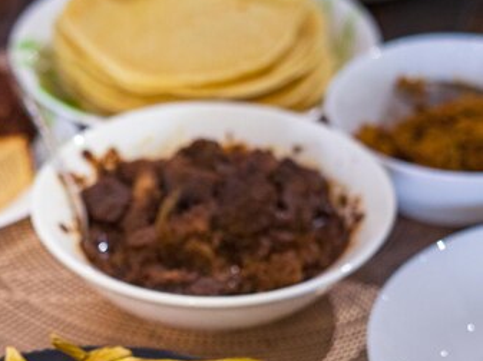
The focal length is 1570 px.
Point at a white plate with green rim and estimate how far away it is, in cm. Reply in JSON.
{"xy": [55, 0], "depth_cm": 119.1}
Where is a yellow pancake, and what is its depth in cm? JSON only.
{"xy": [261, 88], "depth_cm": 105.6}
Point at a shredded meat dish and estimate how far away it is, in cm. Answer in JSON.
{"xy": [214, 219], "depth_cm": 91.3}
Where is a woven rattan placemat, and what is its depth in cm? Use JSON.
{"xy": [52, 298], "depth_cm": 96.6}
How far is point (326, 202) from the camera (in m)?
0.934
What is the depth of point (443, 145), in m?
0.986
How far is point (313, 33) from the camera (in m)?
1.114
